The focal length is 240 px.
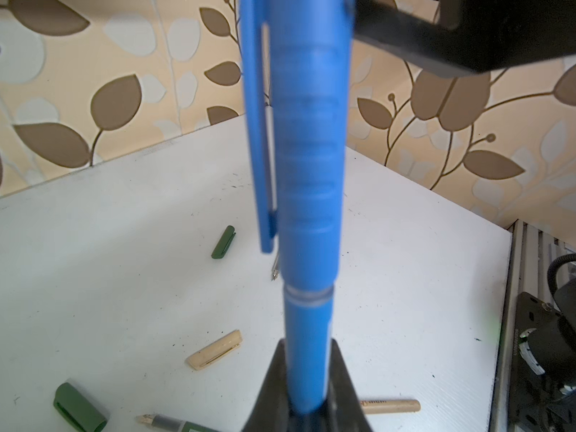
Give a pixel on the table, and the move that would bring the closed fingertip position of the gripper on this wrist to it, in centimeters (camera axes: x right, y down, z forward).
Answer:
[112,262], offset (-24.9, 0.9, 26.3)

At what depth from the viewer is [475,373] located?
0.28 metres

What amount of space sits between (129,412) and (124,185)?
346 mm

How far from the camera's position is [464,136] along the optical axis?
504 mm

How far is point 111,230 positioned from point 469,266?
1.944 feet

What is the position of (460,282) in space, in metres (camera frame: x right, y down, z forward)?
(0.285, 0.102, 0.373)

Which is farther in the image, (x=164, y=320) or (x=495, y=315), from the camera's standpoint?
(x=495, y=315)

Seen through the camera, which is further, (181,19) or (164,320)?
(181,19)

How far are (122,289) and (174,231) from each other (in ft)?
0.33

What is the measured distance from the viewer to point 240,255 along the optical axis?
0.38m

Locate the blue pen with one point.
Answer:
(307,321)

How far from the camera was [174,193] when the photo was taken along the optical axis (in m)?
0.46

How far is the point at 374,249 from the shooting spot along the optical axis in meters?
0.41

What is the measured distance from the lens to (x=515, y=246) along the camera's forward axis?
438 millimetres

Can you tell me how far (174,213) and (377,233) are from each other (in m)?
0.36

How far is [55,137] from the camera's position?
0.46 meters

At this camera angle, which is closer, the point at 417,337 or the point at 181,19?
the point at 417,337

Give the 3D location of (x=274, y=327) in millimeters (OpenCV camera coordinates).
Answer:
(-15, 132, 309)

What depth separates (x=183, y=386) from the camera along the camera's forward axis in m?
0.26
